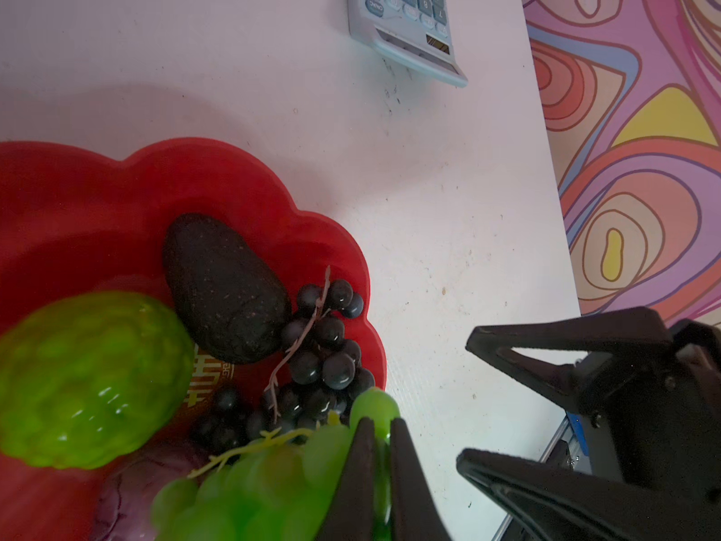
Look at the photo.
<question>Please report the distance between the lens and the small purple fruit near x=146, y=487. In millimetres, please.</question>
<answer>I'd say 160 mm.</answer>
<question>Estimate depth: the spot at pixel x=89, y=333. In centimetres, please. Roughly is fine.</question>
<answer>It's 14 cm away.</answer>
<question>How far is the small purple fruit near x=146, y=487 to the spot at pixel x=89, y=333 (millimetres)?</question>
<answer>I get 81 mm.</answer>
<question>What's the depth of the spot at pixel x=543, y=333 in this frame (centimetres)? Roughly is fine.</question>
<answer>Looks like 14 cm.</answer>
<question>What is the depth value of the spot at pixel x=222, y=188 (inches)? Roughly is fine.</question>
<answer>It's 7 in away.</answer>
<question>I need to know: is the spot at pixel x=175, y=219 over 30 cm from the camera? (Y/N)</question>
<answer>N</answer>
